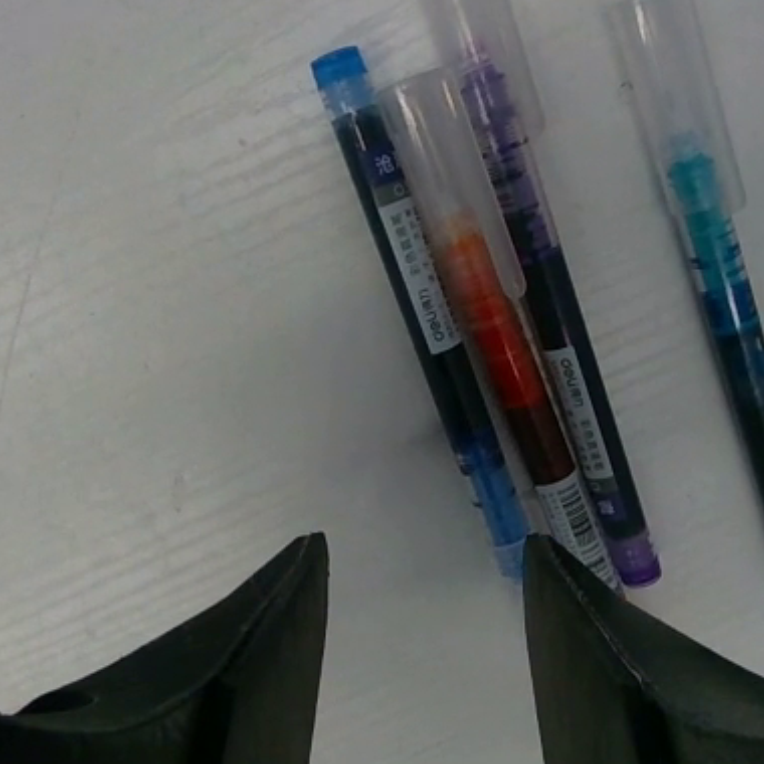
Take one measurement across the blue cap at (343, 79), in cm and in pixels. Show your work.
Real size ≈ 1.1 cm
Endpoints: (333, 53), (355, 111)
Size in the image = √((355 − 333)² + (111 − 53)²) = 62 px
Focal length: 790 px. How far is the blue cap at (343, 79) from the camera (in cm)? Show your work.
Depth = focal length × real size / size in the image = 790 × 1.1 / 62 = 14.0 cm
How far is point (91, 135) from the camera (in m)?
0.150
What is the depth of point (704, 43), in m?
0.148
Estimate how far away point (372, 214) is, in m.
0.151
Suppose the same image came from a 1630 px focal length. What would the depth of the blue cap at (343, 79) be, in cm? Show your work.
Depth = focal length × real size / size in the image = 1630 × 1.1 / 62 = 28.9 cm
